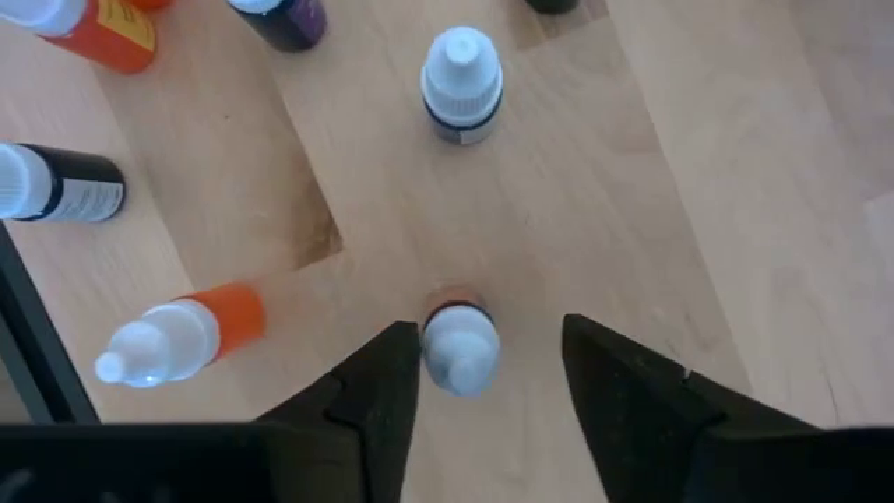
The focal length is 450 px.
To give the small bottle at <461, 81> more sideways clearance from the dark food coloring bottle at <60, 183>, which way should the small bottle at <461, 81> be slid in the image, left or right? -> right
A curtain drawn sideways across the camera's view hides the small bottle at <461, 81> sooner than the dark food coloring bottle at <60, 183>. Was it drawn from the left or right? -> right
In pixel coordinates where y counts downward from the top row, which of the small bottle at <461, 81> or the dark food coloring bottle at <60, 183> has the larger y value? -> the dark food coloring bottle
